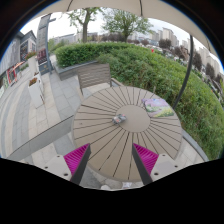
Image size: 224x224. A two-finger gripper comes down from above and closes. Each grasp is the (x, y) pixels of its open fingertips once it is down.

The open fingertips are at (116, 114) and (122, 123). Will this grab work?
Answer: Yes

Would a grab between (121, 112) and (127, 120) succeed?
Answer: No

